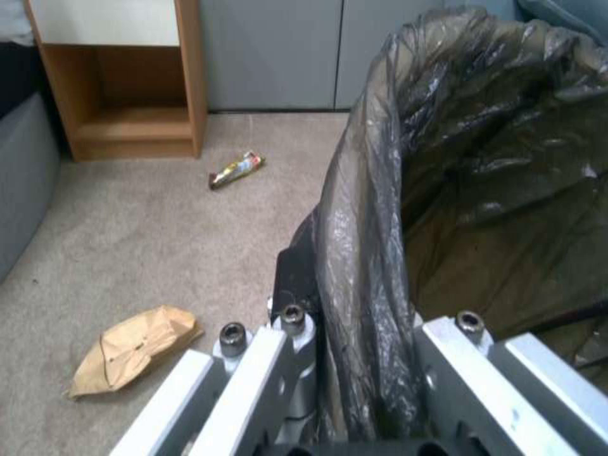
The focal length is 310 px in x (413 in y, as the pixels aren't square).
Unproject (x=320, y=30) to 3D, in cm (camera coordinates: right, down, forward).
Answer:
(6.1, -57.4, 116.2)

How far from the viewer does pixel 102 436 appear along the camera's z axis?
47.8 centimetres

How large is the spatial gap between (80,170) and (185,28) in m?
0.447

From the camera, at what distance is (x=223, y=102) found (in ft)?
4.092

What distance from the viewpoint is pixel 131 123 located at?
101.3 centimetres

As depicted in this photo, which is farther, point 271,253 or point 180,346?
point 271,253

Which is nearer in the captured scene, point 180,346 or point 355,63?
point 180,346

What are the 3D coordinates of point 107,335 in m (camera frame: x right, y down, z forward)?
(-0.333, 0.129, 0.524)

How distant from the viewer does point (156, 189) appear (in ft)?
2.911

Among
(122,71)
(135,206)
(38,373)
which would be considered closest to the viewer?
(38,373)

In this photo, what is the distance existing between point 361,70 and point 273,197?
0.632 metres

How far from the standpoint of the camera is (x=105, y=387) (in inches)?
19.06

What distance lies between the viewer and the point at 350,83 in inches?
50.33

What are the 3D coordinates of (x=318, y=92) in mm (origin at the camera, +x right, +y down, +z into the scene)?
(59, -435, 1278)

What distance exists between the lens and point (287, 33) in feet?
3.784

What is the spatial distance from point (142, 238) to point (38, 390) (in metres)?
0.307

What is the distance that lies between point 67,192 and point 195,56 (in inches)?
18.67

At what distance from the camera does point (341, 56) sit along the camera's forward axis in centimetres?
121.9

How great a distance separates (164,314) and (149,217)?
1.036 feet

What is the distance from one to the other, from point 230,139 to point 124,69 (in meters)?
0.416

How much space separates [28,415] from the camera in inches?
19.20

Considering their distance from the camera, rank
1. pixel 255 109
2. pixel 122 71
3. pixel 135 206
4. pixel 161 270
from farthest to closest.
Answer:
pixel 255 109
pixel 122 71
pixel 135 206
pixel 161 270
